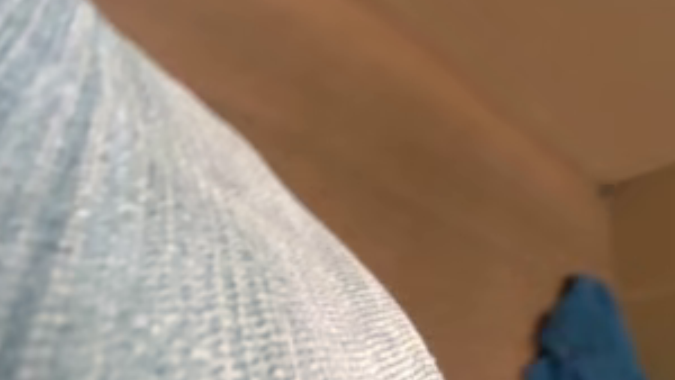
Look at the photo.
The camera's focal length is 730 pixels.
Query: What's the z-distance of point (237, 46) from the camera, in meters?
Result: It's roughly 0.515 m from the lens.
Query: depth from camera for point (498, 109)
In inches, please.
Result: The camera is 32.2 in from point (498, 109).
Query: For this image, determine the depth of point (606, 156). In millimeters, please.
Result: 966 mm.
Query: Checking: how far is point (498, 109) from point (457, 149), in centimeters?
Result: 12.6 cm
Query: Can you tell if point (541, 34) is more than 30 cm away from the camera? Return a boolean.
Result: true
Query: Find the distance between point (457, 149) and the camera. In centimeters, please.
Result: About 72.1 cm from the camera.
